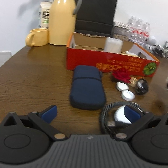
* **width of the navy pouch located at (86, 87):** 7cm
